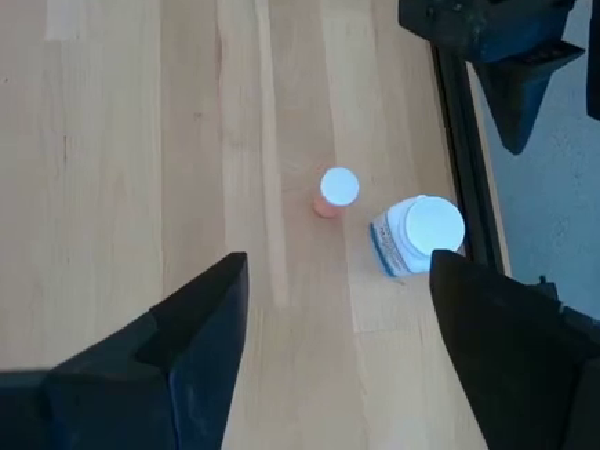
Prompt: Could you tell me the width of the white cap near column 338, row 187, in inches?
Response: about 1.0 in

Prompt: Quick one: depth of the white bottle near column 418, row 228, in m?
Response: about 0.281 m

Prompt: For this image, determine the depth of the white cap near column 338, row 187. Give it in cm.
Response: about 30.5 cm

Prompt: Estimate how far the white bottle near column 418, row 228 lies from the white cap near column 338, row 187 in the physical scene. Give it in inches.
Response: about 2.4 in

